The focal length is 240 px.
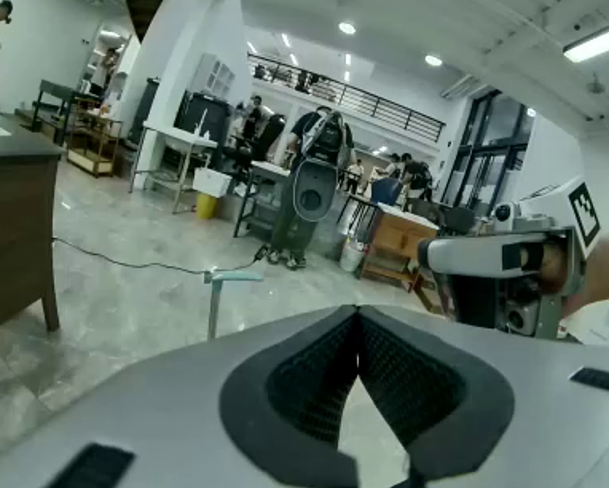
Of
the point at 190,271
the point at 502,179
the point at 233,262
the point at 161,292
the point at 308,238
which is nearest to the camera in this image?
the point at 161,292

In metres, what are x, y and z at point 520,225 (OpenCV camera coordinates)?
(0.189, -0.007, 0.163)

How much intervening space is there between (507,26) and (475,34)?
395 millimetres

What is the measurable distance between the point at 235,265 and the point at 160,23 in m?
3.357

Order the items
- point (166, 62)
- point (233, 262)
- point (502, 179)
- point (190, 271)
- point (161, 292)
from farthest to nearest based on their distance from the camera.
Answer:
1. point (502, 179)
2. point (166, 62)
3. point (233, 262)
4. point (190, 271)
5. point (161, 292)

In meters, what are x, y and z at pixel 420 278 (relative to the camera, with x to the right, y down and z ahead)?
(1.129, 0.377, 2.253)

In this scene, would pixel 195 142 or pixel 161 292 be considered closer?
pixel 161 292

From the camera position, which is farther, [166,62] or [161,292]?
[166,62]

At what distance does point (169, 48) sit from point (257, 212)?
261.1cm

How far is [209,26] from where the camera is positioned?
2.184 m

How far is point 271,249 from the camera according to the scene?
216.3cm

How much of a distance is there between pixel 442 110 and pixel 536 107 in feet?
8.079

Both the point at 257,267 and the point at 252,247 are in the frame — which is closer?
the point at 257,267

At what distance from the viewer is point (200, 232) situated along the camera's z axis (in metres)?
2.208

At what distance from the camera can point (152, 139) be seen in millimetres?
2338

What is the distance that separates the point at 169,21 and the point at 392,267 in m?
4.258

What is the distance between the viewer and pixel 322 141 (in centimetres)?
179.1

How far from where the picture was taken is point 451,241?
149 mm

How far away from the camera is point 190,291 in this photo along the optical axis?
1470mm

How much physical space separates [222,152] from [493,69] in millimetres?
3402

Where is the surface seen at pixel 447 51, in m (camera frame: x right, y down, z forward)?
(1.650, -2.263, 1.954)

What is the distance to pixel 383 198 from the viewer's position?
276.0 centimetres

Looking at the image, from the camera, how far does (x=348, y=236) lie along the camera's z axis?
8.298ft
